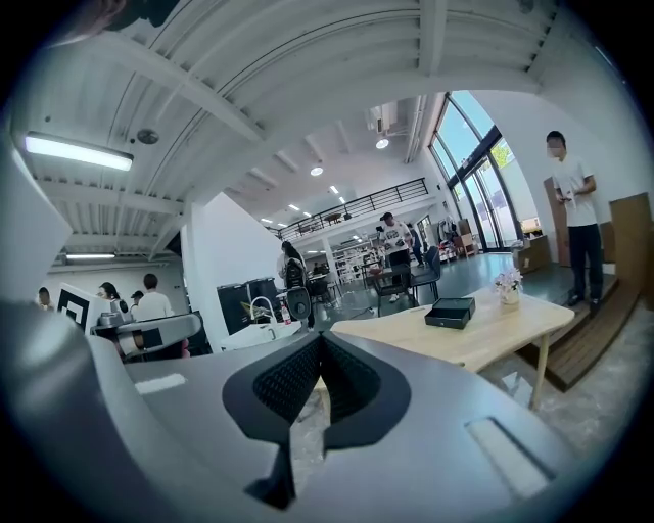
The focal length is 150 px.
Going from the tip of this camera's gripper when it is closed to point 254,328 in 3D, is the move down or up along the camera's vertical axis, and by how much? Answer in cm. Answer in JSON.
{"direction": "down", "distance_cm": 69.4}

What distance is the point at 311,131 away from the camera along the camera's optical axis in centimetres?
129.7

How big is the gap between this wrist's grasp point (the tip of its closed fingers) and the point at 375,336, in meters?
0.944

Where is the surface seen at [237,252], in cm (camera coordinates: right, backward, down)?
(-201.9, -327.7, -11.8)

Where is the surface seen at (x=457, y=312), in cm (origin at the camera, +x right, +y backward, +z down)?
(74.7, -69.7, 30.8)

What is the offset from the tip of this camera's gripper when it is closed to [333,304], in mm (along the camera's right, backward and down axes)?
(195, -3467, 1060)

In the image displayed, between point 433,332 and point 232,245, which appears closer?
point 433,332

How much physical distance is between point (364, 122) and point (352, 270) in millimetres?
5928

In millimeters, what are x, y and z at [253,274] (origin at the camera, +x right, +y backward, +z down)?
(-1741, -3555, 397)

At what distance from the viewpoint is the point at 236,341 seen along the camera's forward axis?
1.191 metres

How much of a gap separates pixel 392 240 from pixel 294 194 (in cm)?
622.1

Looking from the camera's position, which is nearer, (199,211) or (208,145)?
(208,145)

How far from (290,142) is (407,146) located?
21.540 ft

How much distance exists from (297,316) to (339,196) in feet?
20.862

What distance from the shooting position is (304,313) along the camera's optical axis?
6.479ft

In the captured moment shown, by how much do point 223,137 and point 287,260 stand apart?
169.9 cm

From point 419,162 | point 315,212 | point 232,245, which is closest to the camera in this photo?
point 232,245

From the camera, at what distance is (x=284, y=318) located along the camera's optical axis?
1332 millimetres

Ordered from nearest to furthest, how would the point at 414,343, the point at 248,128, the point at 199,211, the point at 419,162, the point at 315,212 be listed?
the point at 414,343
the point at 248,128
the point at 199,211
the point at 419,162
the point at 315,212

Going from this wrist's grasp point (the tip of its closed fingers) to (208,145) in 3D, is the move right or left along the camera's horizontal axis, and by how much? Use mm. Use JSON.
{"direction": "left", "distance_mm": 1274}

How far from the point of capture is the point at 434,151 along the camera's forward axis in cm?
426.2

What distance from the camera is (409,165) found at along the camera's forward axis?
5686mm

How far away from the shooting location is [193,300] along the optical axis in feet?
7.144

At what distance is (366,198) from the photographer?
21.307ft

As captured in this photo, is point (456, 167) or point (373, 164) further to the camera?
point (373, 164)

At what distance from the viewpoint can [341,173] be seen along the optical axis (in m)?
6.643

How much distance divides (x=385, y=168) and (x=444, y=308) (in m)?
7.048
